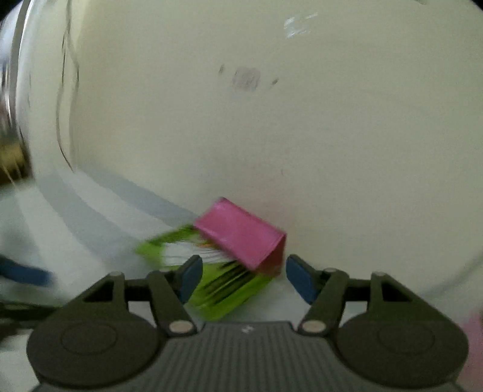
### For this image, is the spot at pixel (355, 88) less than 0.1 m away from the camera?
no

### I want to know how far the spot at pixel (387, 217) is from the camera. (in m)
0.209

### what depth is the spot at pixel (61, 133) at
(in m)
0.405

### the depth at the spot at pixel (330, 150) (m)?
0.211

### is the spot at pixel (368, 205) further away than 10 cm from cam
yes

